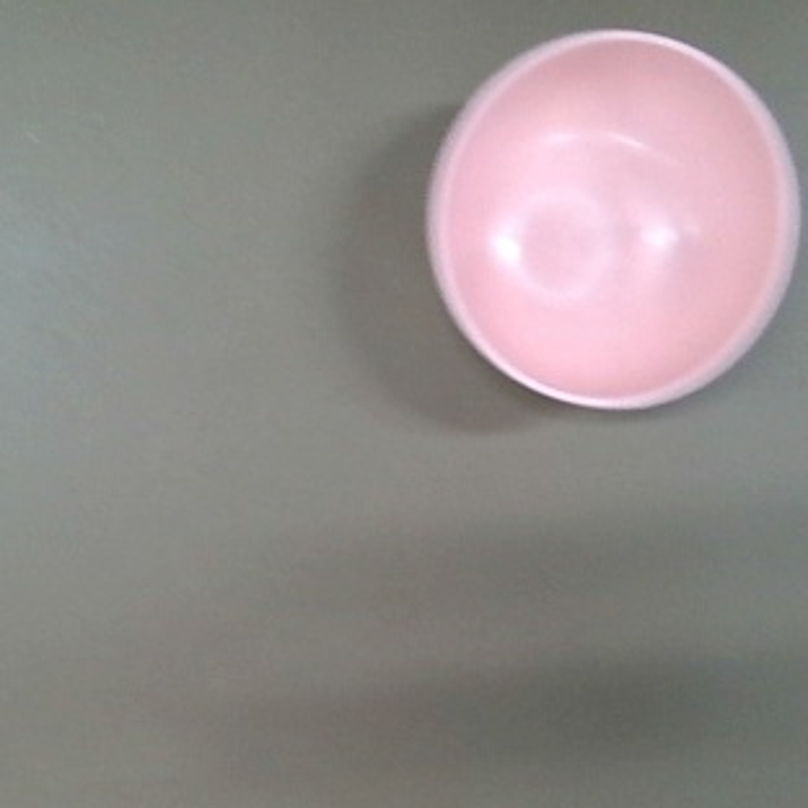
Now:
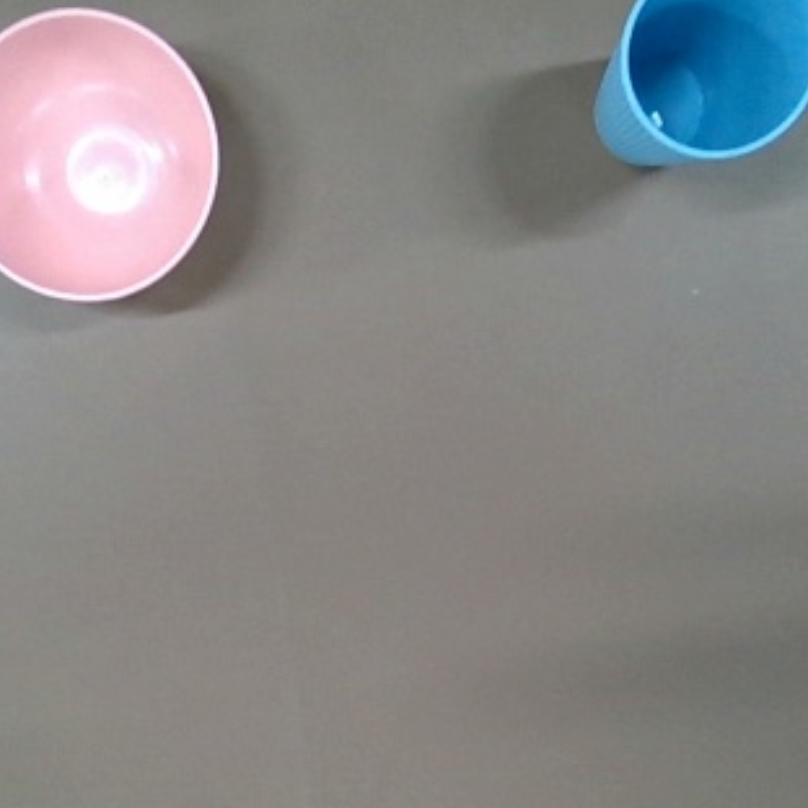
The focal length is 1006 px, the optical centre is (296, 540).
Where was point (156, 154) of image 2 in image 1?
[658, 231]
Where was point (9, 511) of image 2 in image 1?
[385, 654]
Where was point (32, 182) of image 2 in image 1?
[493, 244]
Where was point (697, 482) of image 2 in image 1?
out of view
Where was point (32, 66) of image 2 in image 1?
[535, 98]
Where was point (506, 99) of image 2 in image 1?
out of view
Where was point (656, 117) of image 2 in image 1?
out of view
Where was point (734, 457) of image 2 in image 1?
out of view
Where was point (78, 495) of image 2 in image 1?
[478, 638]
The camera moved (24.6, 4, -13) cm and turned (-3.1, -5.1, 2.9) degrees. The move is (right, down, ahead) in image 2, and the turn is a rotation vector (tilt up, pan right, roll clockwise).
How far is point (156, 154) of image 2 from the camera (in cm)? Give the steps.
In image 1: (658, 231)
Lens distortion: small
Corrected for the turn = (658, 231) rotated by (3.1, 5.1, -2.9) degrees = (752, 136)
Shift in x = 752 - 156 = 596 px
Pixels from centre = 752 - 296 = 456 px
Depth = (focal length * move right - pixels from centre * move ahead) / shift = (1006 * 24.6 - 456 * (-13)) / 596 = (24747.6 - (-5928)) / 596 = 30675.6 / 596 = 51.5 cm
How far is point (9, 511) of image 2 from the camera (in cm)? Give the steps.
In image 1: (385, 654)
Lens distortion: small
Corrected for the turn = (385, 654) rotated by (3.1, 5.1, -2.9) degrees = (480, 593)
Shift in x = 480 - 9 = 471 px
Pixels from centre = 480 - 296 = 184 px
Depth = (focal length * move right - pixels from centre * move ahead) / shift = (1006 * 24.6 - 184 * (-13)) / 471 = (24747.6 - (-2392)) / 471 = 27139.6 / 471 = 57.6 cm
